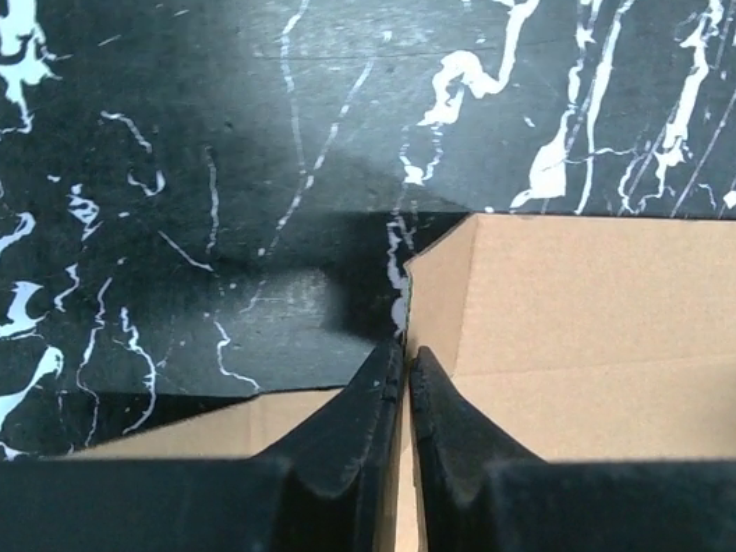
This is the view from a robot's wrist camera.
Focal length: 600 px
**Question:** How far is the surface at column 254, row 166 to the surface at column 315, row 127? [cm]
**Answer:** Approx. 2.0 centimeters

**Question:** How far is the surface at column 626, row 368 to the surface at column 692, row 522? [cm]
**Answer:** Approx. 21.4 centimeters

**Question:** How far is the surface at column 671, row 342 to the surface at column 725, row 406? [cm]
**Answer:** Approx. 5.3 centimeters

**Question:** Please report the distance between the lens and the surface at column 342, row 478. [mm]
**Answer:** Approx. 69 millimeters

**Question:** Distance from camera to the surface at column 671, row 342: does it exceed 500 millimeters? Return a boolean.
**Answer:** False

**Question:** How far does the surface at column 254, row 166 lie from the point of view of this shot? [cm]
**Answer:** Approx. 16.4 centimeters

